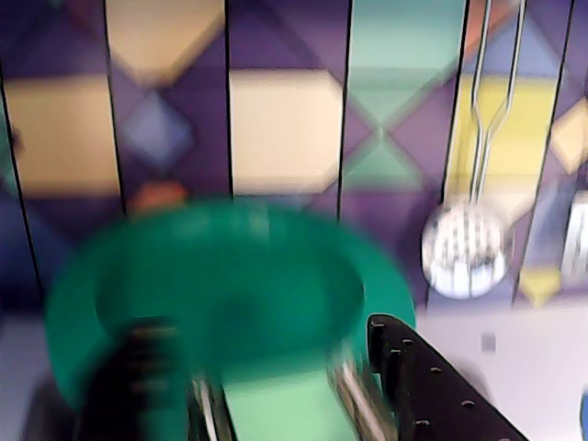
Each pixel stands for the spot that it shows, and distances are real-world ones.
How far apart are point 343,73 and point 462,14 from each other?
0.07 meters

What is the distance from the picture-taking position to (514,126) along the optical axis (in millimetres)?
337

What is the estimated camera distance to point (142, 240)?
11.62 inches

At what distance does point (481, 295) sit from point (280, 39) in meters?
0.21

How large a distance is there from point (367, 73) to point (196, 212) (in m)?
0.11

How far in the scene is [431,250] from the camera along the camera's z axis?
0.34 meters

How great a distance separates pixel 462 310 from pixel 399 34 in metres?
0.18

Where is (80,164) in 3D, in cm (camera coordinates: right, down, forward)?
(-12.7, -2.8, 31.9)

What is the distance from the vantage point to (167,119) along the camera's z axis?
12.27 inches

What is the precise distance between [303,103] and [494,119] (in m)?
0.11

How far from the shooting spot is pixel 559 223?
0.37 m

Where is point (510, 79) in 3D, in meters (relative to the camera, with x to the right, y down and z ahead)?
(0.107, -0.075, 0.323)

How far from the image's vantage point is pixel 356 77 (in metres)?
0.31

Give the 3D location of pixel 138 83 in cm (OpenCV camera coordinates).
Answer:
(-9.0, -6.8, 30.1)

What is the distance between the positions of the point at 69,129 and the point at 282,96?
0.11 m

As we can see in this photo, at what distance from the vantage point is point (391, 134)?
32.9 cm

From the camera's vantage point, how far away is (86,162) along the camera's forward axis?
0.32 meters

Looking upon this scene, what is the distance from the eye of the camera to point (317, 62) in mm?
306
